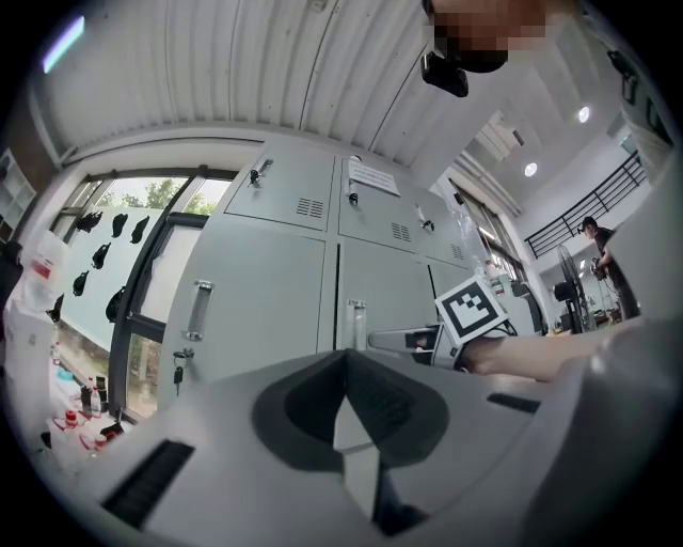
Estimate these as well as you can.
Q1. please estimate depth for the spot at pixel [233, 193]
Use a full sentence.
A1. The scene depth at the spot at pixel [233, 193] is 14.0 inches.

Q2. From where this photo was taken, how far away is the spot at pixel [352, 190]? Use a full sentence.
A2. The camera is separated from the spot at pixel [352, 190] by 19.9 inches.

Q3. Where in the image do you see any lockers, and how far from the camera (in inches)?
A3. [267, 287], 11.5 inches

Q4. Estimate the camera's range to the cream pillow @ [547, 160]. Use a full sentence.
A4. I can't tell, because I don't see any cream pillow.

